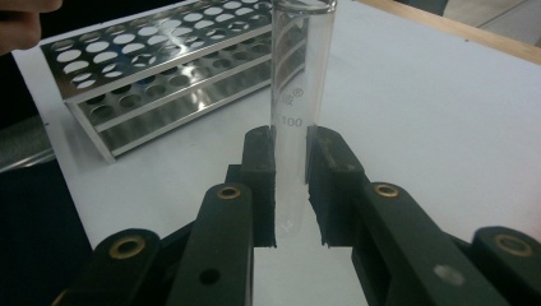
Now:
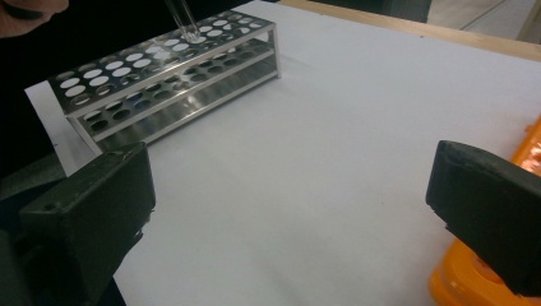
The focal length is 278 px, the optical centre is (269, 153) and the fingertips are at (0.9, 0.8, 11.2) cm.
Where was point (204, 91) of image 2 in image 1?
[226, 80]
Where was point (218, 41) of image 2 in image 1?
[250, 23]
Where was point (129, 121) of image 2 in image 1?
[138, 111]
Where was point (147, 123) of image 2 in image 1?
[158, 111]
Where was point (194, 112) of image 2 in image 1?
[212, 104]
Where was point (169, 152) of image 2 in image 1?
[181, 147]
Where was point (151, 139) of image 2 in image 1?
[162, 131]
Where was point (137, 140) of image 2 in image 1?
[145, 131]
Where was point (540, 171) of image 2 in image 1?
out of view
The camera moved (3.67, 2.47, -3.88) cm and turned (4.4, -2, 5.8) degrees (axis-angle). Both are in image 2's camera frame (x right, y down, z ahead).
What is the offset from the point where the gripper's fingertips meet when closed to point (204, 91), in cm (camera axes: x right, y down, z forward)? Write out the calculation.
In image 1: (226, 80)
Lens distortion: small
With the camera's turn undone = (226, 80) rotated by (-4.4, 2, -5.8) degrees = (231, 107)
Parallax in x = 231 − 204 = 27 px
Pixels from centre = 231 − 269 = -38 px
Depth = (focal length × move right − pixels from centre × move ahead) / parallax = (278 × 3.67 − (-38) × (-3.88)) / 27 = (1020.26 − 147.44) / 27 = 872.82 / 27 = 32.3 cm
Right of the camera = (x − centre x) × depth / focal length = (204 − 269) × 32.3 / 278 = -7.6 cm
Down from the camera = (y − centre y) × depth / focal length = (91 − 153) × 32.3 / 278 = -7.2 cm
From the fingertips = (right, down, depth) − fingertips = (-7.6, -7.2, 32.3) − (0.9, 0.8, 11.2) = (-8.5, -8.0, 21.1) cm
Between the fingers? no
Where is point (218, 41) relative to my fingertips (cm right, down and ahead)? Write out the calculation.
In image 1: (250, 23)
Lens distortion: small
With the camera's turn undone = (250, 23) rotated by (-4.4, 2, -5.8) degrees = (249, 50)
Parallax in x = 249 − 218 = 31 px
Pixels from centre = 249 − 269 = -20 px
Depth = (focal length × move right − pixels from centre × move ahead) / parallax = (278 × 3.67 − (-20) × (-3.88)) / 31 = (1020.26 − 77.6) / 31 = 942.66 / 31 = 30.4 cm
Right of the camera ≈ -5.6 cm
Down from the camera ≈ -12.4 cm
From the fingertips = (right, down, depth) − fingertips = (-5.6, -12.4, 30.4) − (0.9, 0.8, 11.2) = (-6.5, -13.2, 19.2) cm
Between the fingers? no
